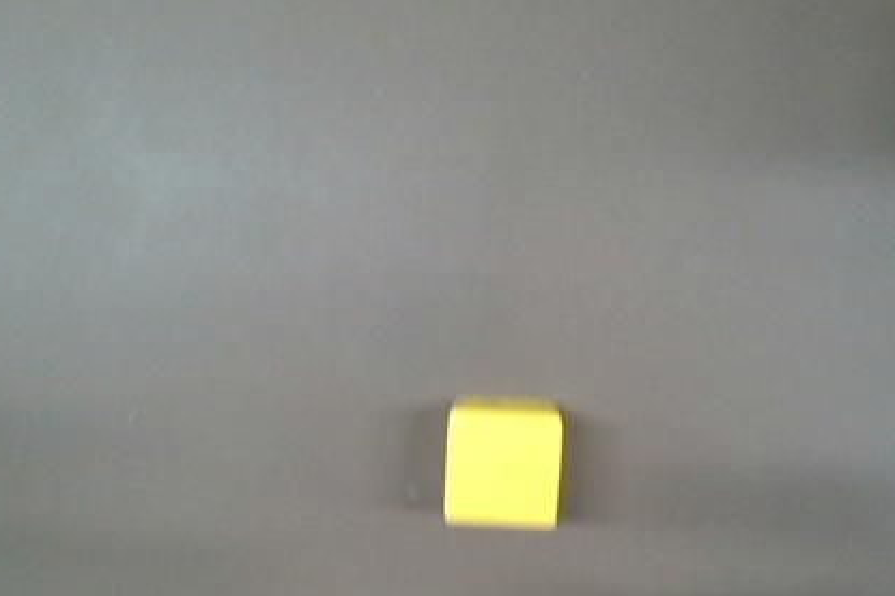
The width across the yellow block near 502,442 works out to 49 mm.
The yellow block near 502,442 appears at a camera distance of 356 mm.
